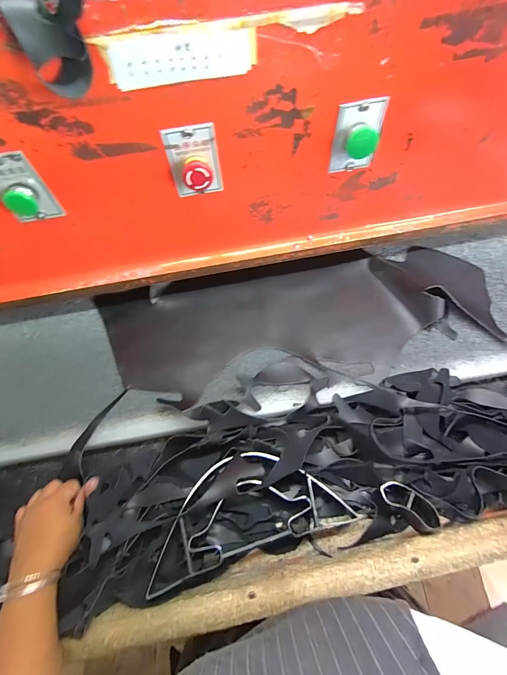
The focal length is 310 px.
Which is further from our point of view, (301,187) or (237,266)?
(237,266)

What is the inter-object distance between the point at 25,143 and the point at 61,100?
0.226 ft

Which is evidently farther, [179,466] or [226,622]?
[179,466]

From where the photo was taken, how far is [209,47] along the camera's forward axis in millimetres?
292

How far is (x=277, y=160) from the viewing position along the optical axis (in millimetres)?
411

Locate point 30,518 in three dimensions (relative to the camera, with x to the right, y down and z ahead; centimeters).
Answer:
(-28.8, 23.5, 41.8)

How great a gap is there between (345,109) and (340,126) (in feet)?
0.063

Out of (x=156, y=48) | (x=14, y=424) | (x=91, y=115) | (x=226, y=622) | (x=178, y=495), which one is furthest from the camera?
(x=14, y=424)

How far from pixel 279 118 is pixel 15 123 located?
0.282 metres

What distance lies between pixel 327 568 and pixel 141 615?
0.223m

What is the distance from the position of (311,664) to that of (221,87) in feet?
1.640

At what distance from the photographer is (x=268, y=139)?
15.01 inches

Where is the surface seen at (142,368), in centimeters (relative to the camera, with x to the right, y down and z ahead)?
(-18.5, 5.1, 52.8)

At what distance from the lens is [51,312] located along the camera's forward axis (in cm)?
59.4

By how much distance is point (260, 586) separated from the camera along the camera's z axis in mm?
383

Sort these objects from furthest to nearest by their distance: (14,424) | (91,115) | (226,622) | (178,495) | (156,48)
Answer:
1. (14,424)
2. (178,495)
3. (226,622)
4. (91,115)
5. (156,48)

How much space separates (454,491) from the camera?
0.431 m

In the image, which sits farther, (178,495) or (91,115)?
(178,495)

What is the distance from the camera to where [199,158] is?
390 mm

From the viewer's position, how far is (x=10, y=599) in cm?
34.7

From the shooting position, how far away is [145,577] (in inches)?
15.45

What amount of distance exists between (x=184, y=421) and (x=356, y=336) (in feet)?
1.022

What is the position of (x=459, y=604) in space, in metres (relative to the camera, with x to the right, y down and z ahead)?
(0.693, 0.896, 1.080)
